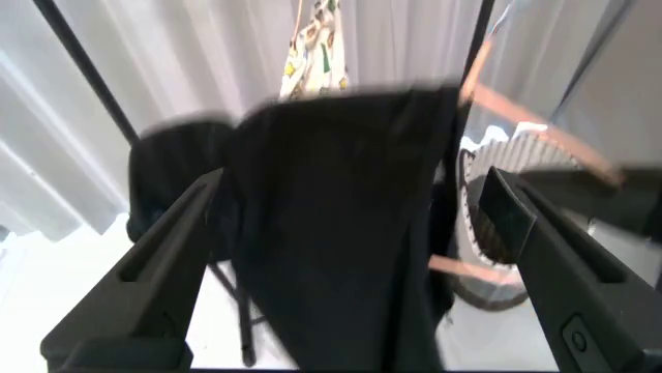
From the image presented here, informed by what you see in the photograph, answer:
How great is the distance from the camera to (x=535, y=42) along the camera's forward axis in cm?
136.7

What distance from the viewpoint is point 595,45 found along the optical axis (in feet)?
4.431

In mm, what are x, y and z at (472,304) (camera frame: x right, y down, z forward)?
(480, 382, 1113)

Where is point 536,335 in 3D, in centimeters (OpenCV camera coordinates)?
(66.4, 46.4, 105.8)

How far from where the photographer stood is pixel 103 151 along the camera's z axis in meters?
1.342

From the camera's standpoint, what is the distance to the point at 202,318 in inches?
45.60

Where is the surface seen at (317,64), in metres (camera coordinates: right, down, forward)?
(-0.020, -0.214, 0.572)

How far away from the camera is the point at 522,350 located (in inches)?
40.87

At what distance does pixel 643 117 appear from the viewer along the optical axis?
4.111ft

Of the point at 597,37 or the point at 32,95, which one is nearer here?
the point at 32,95

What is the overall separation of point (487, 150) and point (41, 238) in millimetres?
1758

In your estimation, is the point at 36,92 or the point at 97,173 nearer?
the point at 36,92

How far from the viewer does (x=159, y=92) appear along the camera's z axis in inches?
48.24

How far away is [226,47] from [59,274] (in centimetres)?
107.9

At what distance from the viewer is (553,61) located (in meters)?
1.429

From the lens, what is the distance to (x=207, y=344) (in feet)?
3.619

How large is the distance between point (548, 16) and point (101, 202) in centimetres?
202.4

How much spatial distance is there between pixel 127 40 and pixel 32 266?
97.0 centimetres

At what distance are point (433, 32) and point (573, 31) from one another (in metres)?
0.575

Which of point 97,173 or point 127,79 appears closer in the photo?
point 127,79

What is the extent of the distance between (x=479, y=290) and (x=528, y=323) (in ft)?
0.908
